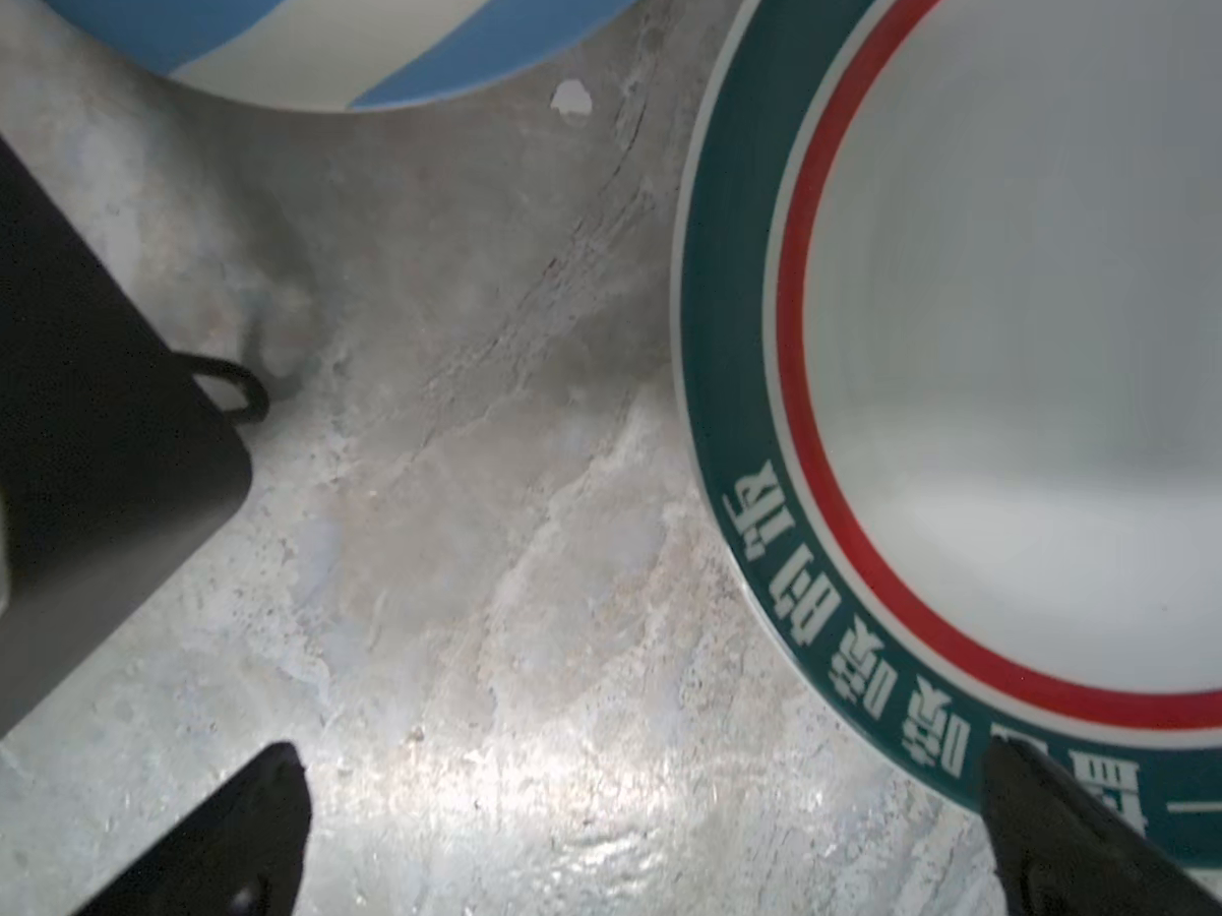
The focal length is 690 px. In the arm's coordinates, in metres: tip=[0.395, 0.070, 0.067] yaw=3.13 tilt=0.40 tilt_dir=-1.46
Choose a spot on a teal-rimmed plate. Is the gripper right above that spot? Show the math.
Teal-rimmed plate: pixel (1169, 317)
Where the gripper would land: (648, 608)
Offset right in the image ≈ 0.108 m
Offset up in the image ≈ 0.061 m
Image right, in the arm's axes = (cos(yaw), sin(yaw)) = (cos(3.13), sin(3.13)) = (-1.000, 0.012)
Image up, in the arm's axes = (-sin(yaw), cos(yaw)) = (-0.012, -1.000)
Move = offset right · image right + offset up · image up = 0.108 · (-1.000, 0.012) + 0.061 · (-0.012, -1.000) = (-0.109, -0.060) m
Target = tip + move = (0.395, 0.070) + (-0.109, -0.060) = (0.286, 0.010) m
Distance to move = √((-0.109)² + (-0.060)²) = 0.124 m
Lined up (within 0.02 m)? 0.124 ≥ 0.02, so no
